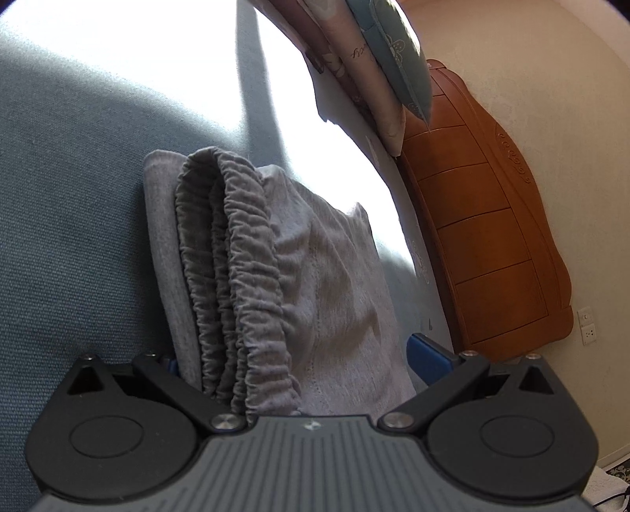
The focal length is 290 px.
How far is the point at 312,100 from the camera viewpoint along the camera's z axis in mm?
471

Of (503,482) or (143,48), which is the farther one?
(143,48)

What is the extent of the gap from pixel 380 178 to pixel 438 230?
0.559 m

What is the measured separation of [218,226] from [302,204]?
0.075 meters

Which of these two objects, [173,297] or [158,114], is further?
[158,114]

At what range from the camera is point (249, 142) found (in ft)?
0.770

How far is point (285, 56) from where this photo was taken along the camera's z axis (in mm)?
436

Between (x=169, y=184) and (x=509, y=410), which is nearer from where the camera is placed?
(x=509, y=410)

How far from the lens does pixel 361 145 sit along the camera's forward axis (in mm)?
719

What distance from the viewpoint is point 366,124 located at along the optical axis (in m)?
1.029

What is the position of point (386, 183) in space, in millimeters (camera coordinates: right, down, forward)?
(223, -249, 836)

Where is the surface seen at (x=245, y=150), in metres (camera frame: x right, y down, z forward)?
(-0.054, -0.096, 0.226)

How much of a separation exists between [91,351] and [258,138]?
0.224m

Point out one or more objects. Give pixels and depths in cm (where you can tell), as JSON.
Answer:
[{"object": "wooden headboard", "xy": [492, 236], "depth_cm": 111.1}, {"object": "elastic waistband", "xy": [244, 284]}]

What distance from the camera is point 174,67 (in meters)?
0.171

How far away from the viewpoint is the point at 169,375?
7.6 centimetres

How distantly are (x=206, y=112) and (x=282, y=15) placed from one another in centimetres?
70.7

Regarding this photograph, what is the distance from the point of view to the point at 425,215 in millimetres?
1247
